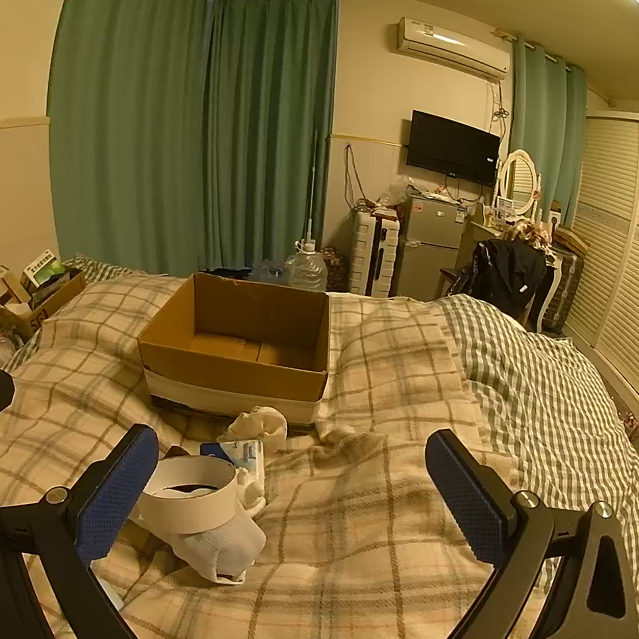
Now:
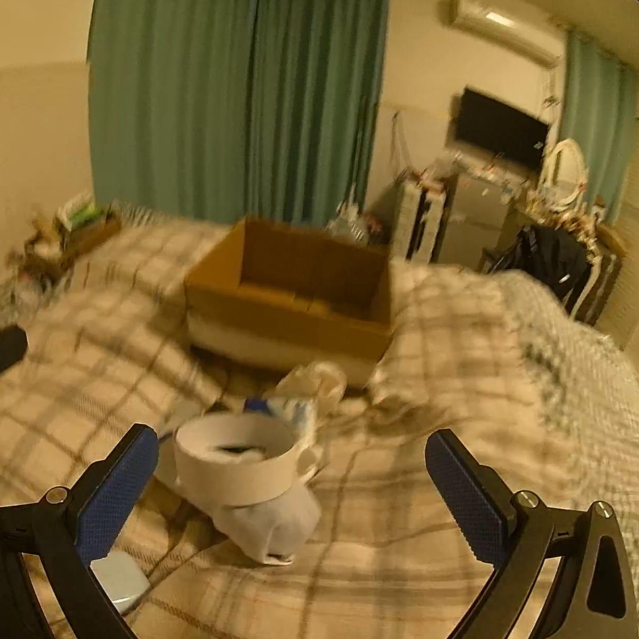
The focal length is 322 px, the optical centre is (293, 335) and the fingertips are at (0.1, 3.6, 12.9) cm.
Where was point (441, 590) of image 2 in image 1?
[372, 601]
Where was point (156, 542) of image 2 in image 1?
[129, 571]
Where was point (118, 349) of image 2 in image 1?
[85, 403]
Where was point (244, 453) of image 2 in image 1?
[195, 491]
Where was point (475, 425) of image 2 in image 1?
[407, 451]
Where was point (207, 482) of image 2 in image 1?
[163, 516]
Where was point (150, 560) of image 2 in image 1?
[124, 585]
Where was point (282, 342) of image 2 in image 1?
[230, 391]
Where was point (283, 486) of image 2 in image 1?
[227, 516]
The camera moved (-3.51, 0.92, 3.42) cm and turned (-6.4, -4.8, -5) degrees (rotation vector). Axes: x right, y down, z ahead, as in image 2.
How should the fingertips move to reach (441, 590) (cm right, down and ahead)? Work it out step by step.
Match in image 1: (372, 601)
Lens distortion: too large to triangulate
Depth by eye: about 12.2 cm
Right of the camera: about 8.3 cm
Down from the camera: about 14.2 cm
Offset = (right, down, depth) - fingertips = (8.3, 14.2, 12.2) - (0.1, 3.6, 12.9) = (8.2, 10.6, -0.7) cm
Is that point where the fingertips would close? no
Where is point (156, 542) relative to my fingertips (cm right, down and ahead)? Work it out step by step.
Match in image 1: (129, 571)
Lens distortion: too large to triangulate
Depth by eye: about 18.4 cm
Right of the camera: about -10.0 cm
Down from the camera: about 15.2 cm
Offset = (right, down, depth) - fingertips = (-10.0, 15.2, 18.4) - (0.1, 3.6, 12.9) = (-10.1, 11.6, 5.5) cm
Is that point where the fingertips would close? no
